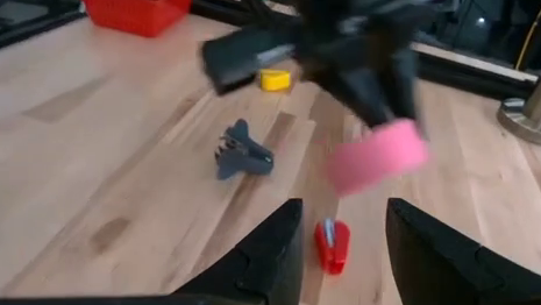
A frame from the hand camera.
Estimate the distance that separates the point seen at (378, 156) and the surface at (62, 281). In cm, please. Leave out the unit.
20.4
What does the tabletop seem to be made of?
It seems to be made of wood.
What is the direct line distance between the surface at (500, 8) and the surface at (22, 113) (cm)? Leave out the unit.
360.6
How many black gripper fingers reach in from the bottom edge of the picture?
There are two black gripper fingers at the bottom.
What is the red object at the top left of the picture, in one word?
Bin
